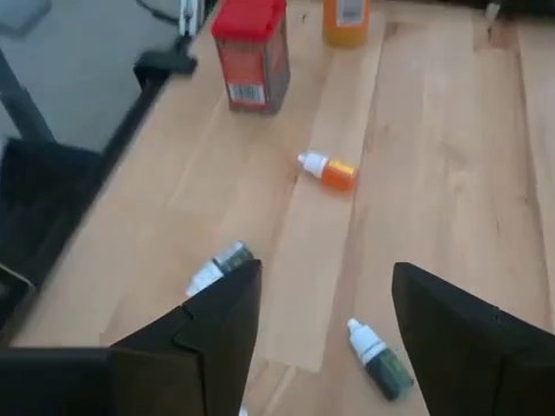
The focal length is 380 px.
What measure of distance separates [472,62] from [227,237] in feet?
0.962

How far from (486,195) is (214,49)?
29.8 cm

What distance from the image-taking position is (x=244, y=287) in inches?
3.38

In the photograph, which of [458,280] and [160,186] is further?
[160,186]

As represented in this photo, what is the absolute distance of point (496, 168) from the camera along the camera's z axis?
290 mm

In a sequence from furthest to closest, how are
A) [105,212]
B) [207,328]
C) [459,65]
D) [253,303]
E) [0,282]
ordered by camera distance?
[459,65]
[105,212]
[0,282]
[253,303]
[207,328]

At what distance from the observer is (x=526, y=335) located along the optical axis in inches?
2.39

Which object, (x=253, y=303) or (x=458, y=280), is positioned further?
(x=458, y=280)

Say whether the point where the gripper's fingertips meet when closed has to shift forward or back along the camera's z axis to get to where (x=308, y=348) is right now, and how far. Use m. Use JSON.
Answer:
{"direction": "forward", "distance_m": 0.122}

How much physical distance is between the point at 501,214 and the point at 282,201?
0.164 m

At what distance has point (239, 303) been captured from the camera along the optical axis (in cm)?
8.0

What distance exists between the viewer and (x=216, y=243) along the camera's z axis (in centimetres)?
27.4

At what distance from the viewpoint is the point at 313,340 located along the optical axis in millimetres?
232

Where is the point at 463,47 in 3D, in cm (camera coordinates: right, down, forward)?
(19.0, -16.4, 37.1)

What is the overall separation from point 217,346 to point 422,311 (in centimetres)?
4.6

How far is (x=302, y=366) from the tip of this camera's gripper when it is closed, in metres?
0.140

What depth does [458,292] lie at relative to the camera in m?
0.080

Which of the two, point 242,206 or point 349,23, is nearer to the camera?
point 242,206

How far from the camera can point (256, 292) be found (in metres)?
0.094

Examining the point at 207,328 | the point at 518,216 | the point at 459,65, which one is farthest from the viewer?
the point at 459,65

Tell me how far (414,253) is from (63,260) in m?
0.249

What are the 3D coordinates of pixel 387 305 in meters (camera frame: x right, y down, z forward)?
(0.072, 0.064, 0.240)

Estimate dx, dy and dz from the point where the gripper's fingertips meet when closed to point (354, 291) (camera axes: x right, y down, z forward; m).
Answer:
(0.034, 0.037, 0.138)

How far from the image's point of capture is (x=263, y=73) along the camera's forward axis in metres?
0.296

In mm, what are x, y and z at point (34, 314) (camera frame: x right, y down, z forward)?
(-160, 71, 256)

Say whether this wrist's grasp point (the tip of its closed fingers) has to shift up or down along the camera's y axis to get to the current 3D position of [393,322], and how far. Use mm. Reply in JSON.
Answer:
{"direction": "down", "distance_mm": 54}

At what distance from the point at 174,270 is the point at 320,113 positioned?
18.3cm
